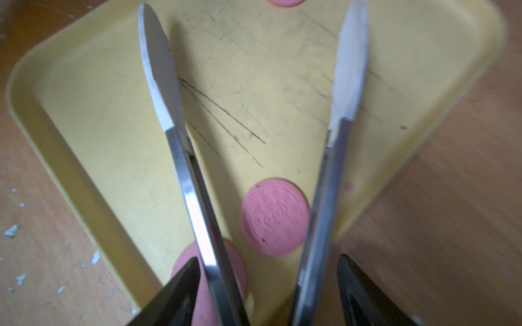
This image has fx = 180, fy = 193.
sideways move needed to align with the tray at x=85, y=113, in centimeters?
Left 13 cm
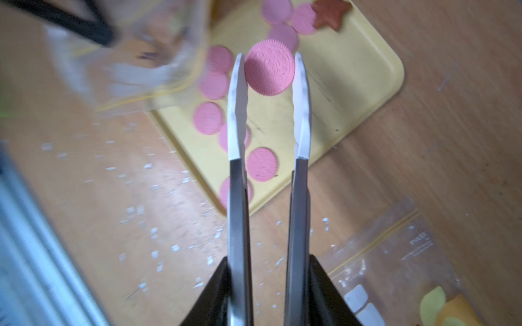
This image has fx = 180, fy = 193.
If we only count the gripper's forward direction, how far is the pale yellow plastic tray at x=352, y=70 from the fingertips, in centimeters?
22 cm
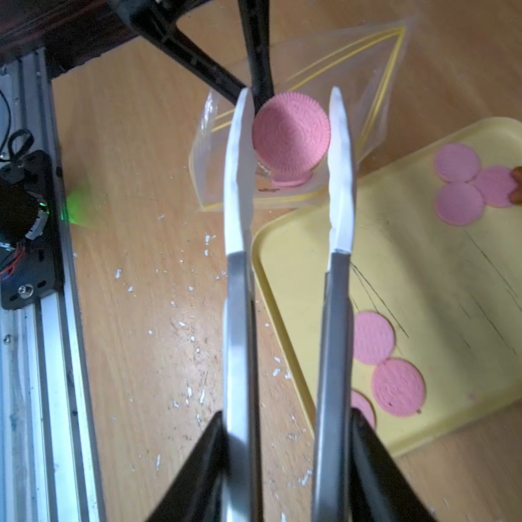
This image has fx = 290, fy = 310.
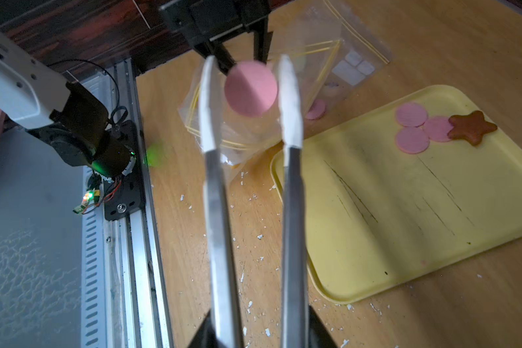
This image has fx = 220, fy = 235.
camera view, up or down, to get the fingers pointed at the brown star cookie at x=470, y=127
Up
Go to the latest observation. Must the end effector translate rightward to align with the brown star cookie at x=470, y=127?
Yes
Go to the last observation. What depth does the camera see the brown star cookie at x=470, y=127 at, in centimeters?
31 cm
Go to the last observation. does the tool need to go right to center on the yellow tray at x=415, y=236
Yes
